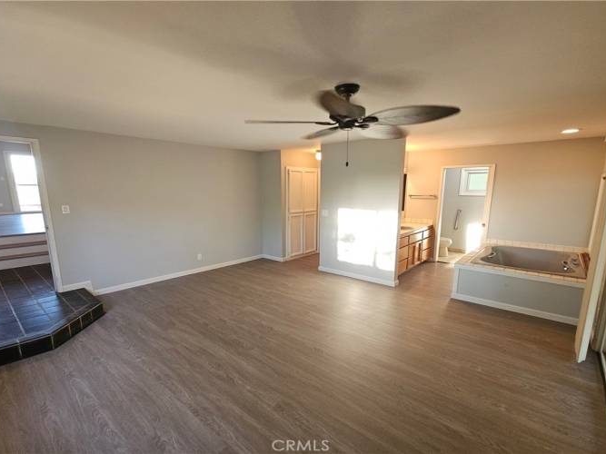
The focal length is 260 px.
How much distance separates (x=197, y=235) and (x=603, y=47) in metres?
5.19

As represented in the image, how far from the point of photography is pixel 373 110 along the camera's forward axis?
2.56m

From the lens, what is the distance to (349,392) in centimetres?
207

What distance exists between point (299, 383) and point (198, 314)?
1754 mm

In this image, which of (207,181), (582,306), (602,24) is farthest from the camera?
(207,181)

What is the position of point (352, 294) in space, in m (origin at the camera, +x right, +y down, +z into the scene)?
(0.75, 1.02, 3.96)

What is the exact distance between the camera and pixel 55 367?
7.88ft

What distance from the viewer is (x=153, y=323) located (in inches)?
123

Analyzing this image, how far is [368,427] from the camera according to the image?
1.77 meters

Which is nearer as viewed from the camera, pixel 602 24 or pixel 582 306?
pixel 602 24

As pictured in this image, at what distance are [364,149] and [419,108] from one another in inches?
105

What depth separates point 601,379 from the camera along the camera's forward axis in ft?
7.06

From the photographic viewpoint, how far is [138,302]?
12.1ft

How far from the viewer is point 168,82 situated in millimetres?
1956

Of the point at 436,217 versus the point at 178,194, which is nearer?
the point at 178,194

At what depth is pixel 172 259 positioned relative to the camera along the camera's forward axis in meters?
4.71

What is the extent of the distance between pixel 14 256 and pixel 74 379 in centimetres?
395

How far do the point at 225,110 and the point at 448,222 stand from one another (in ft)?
19.5

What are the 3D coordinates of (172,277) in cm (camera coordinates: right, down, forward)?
(-229, 89, 470)

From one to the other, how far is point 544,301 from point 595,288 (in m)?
1.09

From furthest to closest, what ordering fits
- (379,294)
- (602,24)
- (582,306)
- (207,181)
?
(207,181) > (379,294) > (582,306) > (602,24)

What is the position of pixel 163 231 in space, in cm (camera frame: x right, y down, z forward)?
(-235, 8, 455)
